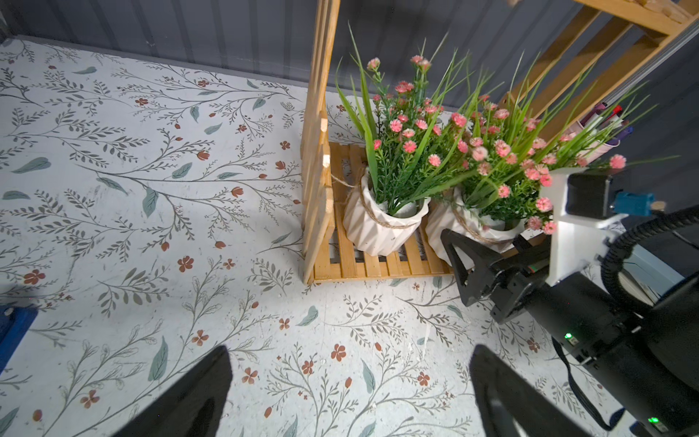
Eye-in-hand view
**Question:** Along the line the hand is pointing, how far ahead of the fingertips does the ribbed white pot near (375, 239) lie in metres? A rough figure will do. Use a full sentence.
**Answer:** The remaining forward travel before the fingers are even with the ribbed white pot near (375, 239) is 0.19 metres.

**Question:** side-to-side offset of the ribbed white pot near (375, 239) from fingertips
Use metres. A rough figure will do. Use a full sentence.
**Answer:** The off-center distance of the ribbed white pot near (375, 239) from the gripper centerline is 0.03 metres to the right.

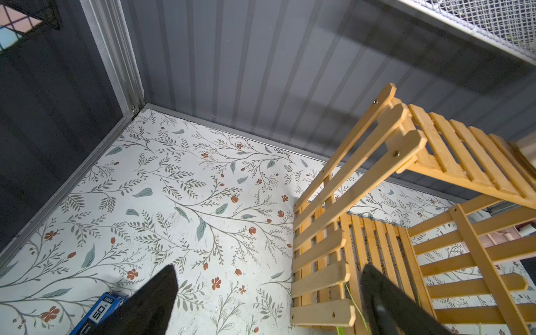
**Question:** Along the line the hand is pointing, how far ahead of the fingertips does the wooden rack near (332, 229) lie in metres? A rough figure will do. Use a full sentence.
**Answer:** The remaining forward travel before the fingers are even with the wooden rack near (332, 229) is 0.14 metres.

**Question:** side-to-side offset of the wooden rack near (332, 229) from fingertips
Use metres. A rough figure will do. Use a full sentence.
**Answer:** The off-center distance of the wooden rack near (332, 229) from the gripper centerline is 0.09 metres to the right.

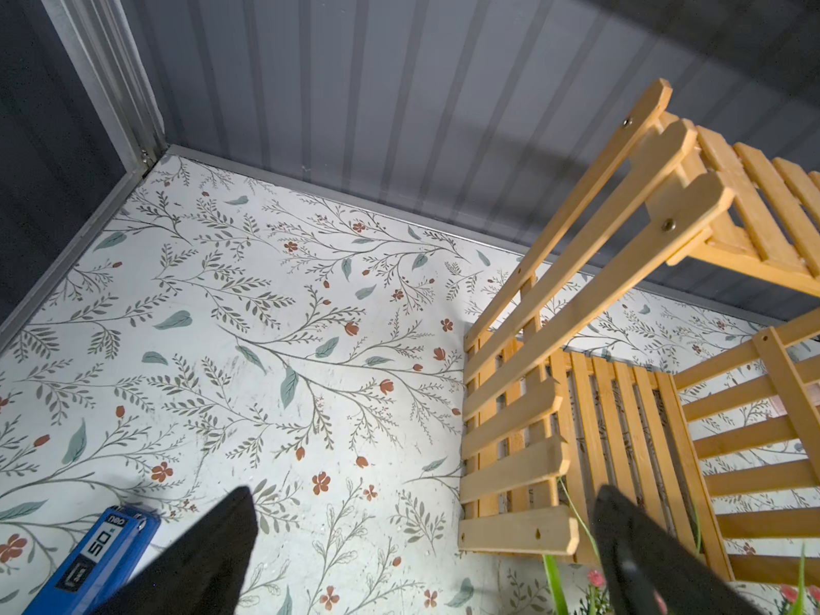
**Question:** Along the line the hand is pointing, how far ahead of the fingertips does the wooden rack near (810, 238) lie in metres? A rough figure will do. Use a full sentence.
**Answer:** The remaining forward travel before the fingers are even with the wooden rack near (810, 238) is 0.10 metres.

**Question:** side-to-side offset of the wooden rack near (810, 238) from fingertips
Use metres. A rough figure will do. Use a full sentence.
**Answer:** The off-center distance of the wooden rack near (810, 238) from the gripper centerline is 0.19 metres to the right.

